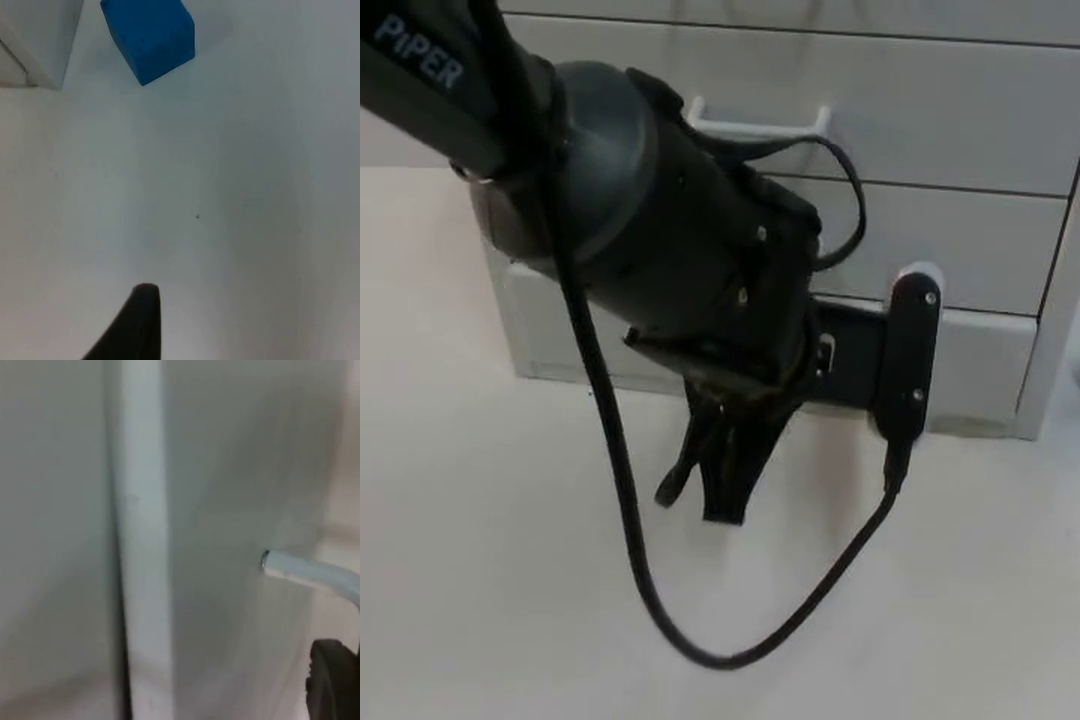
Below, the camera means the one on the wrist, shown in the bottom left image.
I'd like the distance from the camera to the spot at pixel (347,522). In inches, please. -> I'd estimate 5.8 inches.
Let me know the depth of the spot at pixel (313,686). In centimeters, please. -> Around 11.7 centimeters.
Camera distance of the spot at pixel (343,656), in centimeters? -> Maybe 10.6 centimeters.
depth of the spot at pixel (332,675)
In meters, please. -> It's roughly 0.099 meters from the lens.
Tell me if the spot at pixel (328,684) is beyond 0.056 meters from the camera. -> yes
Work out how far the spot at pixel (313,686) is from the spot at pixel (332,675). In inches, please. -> Around 0.8 inches.
